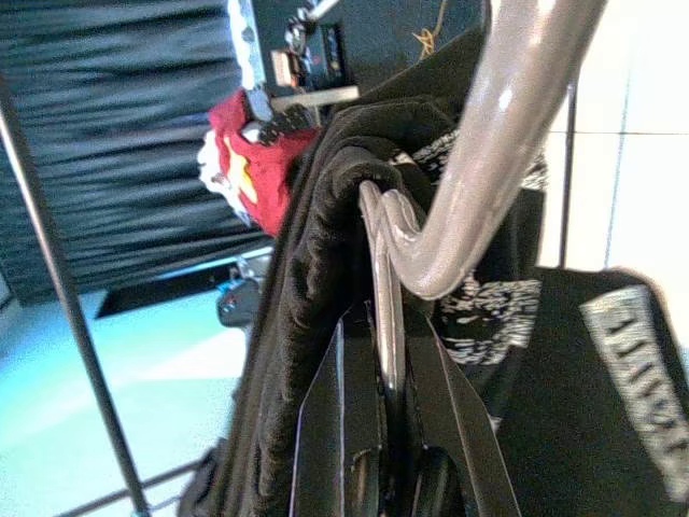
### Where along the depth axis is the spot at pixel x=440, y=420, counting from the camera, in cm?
6.8 centimetres

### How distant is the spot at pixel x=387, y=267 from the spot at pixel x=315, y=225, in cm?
2.3 centimetres

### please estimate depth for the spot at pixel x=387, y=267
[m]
0.077 metres

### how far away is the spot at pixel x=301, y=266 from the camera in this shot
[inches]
3.9 inches

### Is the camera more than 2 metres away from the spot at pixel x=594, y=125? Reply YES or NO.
NO

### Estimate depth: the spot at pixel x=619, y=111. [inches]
31.0 inches

